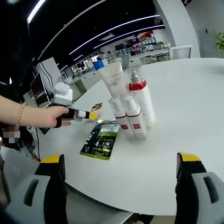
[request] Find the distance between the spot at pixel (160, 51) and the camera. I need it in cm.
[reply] 198.0 cm
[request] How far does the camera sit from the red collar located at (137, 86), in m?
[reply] 0.201 m
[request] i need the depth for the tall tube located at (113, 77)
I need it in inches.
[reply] 8.7 in
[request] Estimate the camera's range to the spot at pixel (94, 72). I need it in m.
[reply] 2.675 m
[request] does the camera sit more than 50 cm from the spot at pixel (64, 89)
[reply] nope
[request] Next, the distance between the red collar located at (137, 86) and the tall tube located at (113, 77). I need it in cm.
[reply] 6.0 cm
